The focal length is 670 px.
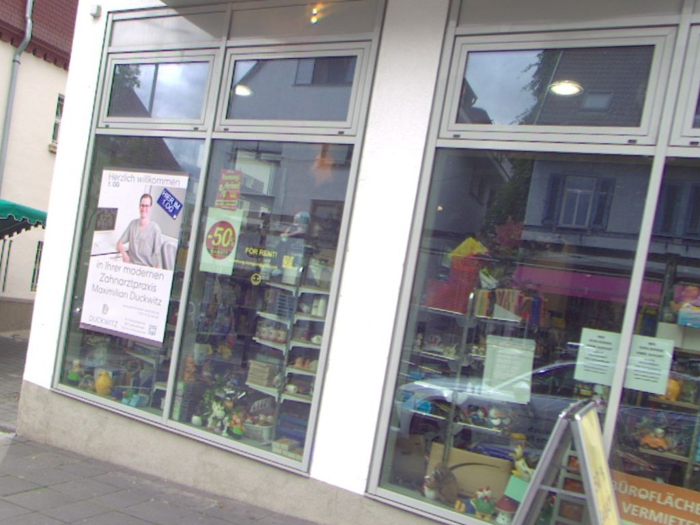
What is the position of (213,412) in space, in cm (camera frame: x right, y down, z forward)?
(-204, 215, 976)

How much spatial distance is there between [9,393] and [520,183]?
6.87 meters

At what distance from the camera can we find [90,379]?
11543mm

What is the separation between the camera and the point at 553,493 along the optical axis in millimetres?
7492

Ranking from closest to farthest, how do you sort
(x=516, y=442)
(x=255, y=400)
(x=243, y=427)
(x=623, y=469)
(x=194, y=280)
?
(x=623, y=469) → (x=194, y=280) → (x=516, y=442) → (x=243, y=427) → (x=255, y=400)

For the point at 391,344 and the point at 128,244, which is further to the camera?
the point at 128,244

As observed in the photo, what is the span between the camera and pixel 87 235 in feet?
19.8

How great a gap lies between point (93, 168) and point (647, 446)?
625cm

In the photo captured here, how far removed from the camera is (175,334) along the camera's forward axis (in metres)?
5.29

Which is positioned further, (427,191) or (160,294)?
(160,294)

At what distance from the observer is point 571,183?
4.18 meters

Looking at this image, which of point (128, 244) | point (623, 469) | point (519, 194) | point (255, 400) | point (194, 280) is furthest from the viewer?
point (255, 400)

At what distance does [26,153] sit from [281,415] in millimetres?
6898

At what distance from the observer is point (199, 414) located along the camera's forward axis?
9398 millimetres

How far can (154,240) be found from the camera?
5626 millimetres

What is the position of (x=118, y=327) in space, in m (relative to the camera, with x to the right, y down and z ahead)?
(-2.01, 0.54, 5.68)

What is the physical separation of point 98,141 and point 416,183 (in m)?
3.13

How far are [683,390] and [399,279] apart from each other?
177 cm

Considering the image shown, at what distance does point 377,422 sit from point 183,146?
2.80 m

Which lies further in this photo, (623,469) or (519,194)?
(519,194)

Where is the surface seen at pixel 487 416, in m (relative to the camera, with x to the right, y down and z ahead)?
(1.62, 1.76, 8.02)

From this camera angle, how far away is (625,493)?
4.31m

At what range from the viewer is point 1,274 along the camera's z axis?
1215cm
